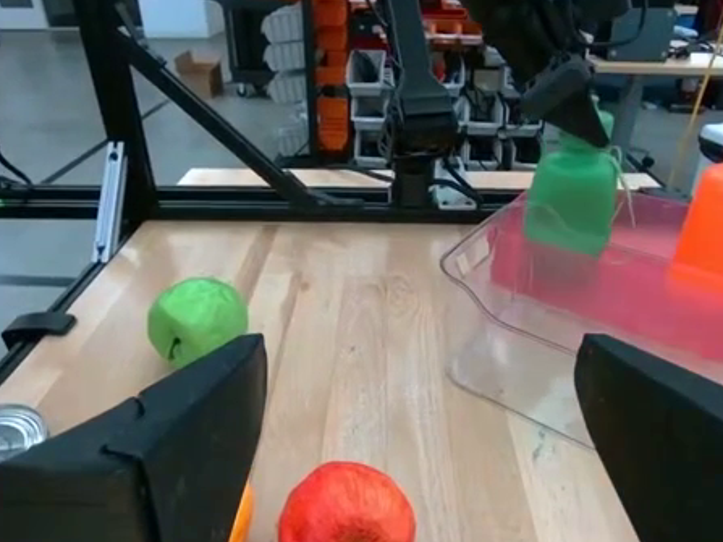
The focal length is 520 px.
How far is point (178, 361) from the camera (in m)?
0.424
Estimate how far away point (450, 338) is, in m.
0.485
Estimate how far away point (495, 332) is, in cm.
49.3
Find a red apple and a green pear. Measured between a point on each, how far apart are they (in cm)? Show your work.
Red apple: at (345, 513), depth ≈ 26.2 cm
Green pear: at (198, 311), depth ≈ 41.6 cm
Gap across the image ≈ 15.4 cm
Depth gap = 41.6 - 26.2 = 15.4 cm
Total distance = √(gap across the image² + depth gap²) = √(15.4² + 15.4²) = 21.8 cm
